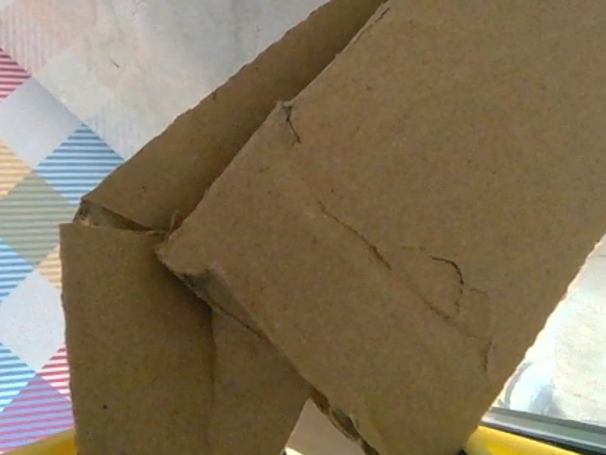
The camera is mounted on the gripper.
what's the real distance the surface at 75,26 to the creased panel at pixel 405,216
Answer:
0.457 m
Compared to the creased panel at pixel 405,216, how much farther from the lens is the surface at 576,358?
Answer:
0.276 m
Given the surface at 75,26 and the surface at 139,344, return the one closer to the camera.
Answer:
The surface at 139,344
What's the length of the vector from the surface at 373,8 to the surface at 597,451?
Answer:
0.460 m
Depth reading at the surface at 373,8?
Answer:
0.094 m
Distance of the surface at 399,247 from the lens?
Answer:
0.084 m
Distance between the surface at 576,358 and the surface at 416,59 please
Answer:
0.330 m
